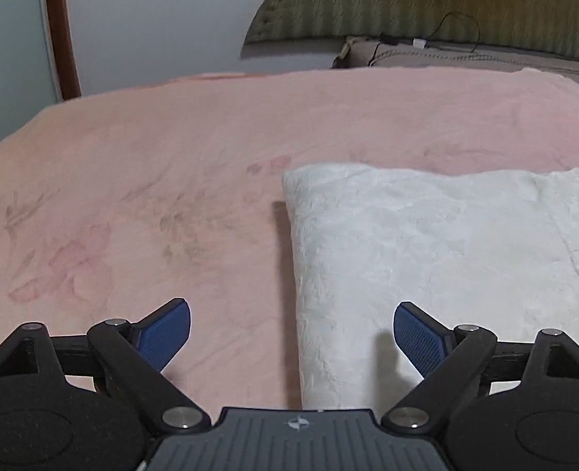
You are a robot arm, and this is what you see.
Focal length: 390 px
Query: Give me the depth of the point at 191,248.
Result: About 25.0 centimeters
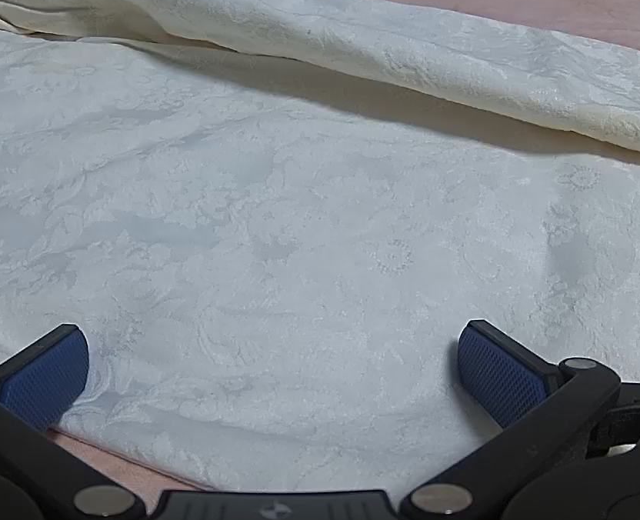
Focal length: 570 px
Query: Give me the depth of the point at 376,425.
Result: About 12.3 centimeters
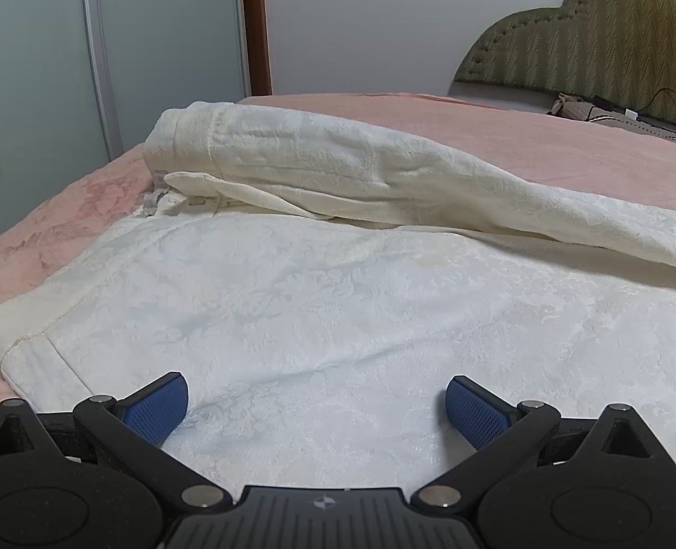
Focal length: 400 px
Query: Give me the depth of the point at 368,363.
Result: About 15.6 centimeters
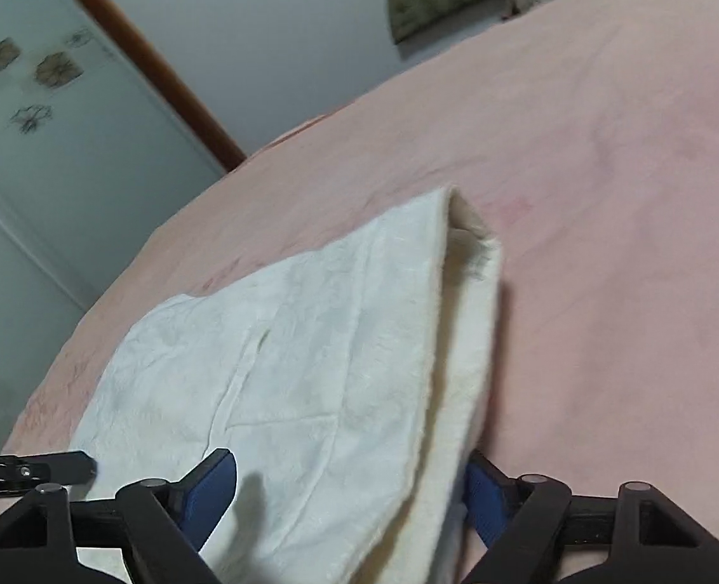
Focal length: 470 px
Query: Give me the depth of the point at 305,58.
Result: About 145.9 centimeters
